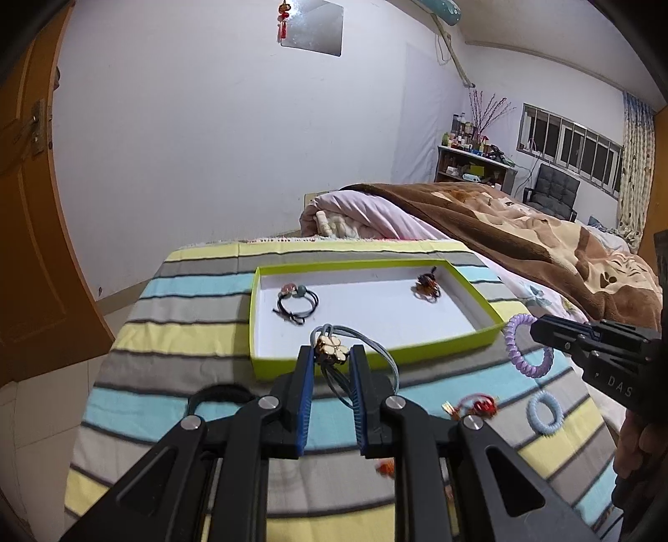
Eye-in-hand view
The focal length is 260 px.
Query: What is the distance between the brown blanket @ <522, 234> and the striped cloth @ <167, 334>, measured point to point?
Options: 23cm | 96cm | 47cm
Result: 96cm
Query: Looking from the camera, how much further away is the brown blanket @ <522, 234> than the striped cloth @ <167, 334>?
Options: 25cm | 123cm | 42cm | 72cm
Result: 42cm
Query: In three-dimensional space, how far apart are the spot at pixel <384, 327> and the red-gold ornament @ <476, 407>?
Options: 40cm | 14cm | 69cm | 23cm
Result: 14cm
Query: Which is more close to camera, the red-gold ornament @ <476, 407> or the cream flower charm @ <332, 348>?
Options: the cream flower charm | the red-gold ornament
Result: the cream flower charm
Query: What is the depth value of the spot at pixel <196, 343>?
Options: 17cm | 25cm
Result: 25cm
